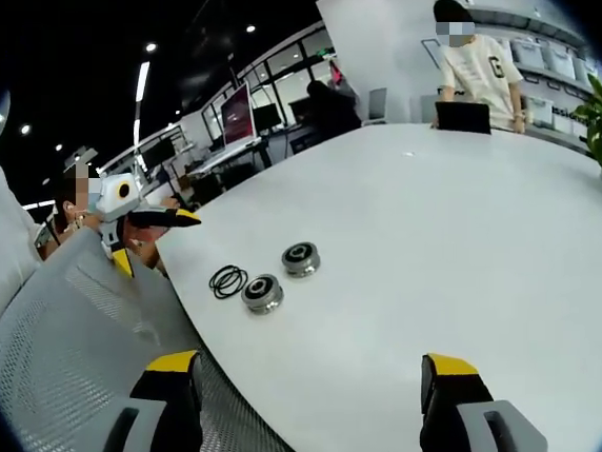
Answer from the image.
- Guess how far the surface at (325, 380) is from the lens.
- Approx. 13.0cm.
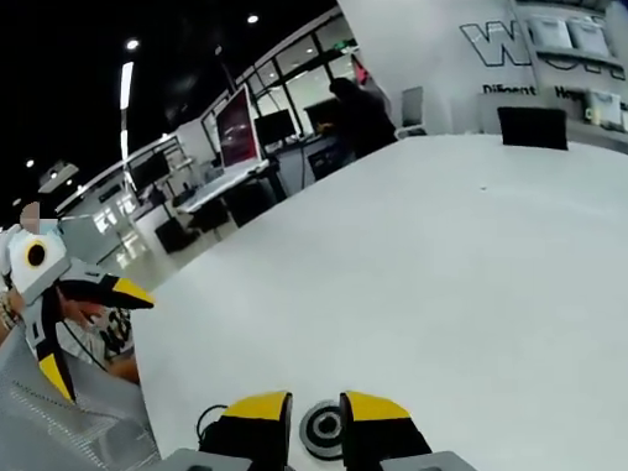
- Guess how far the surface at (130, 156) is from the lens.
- Approx. 407.8cm.
